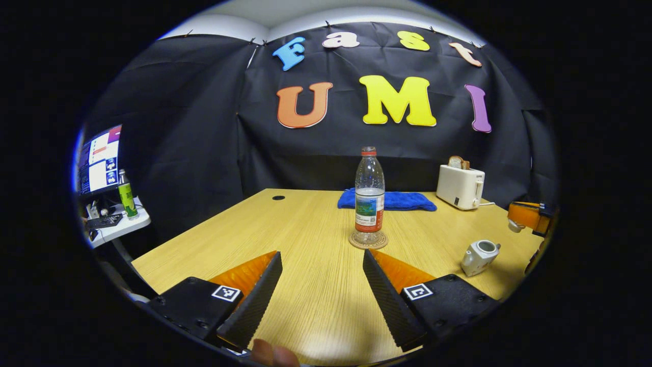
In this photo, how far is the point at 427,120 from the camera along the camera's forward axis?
0.535 metres

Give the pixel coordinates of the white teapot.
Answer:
[479, 256]

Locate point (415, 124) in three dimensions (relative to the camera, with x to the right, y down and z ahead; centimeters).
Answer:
(37.7, -29.5, 55.6)

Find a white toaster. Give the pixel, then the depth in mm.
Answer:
(459, 186), 410 mm

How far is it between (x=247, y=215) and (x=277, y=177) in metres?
0.364

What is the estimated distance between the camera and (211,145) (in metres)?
0.630

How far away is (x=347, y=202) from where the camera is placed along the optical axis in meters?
0.546

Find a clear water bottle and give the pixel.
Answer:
(369, 196)

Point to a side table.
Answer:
(122, 226)

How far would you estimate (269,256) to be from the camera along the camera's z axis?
128 mm

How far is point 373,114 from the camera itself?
0.603m

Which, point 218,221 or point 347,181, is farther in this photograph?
point 347,181

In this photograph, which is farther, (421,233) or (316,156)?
(316,156)

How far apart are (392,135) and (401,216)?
377mm

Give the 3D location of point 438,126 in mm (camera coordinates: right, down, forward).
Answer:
(483, -295, 526)

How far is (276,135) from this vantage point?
0.732 m

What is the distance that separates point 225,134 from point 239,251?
2.290ft

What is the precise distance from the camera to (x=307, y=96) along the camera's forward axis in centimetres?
67.2

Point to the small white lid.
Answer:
(515, 227)

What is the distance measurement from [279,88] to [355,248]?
2.897 ft

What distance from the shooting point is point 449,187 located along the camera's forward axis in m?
0.477

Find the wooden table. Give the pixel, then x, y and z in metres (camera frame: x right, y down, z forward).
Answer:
(305, 306), at (-0.026, 0.179, 0.160)

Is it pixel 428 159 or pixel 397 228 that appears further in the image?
pixel 428 159
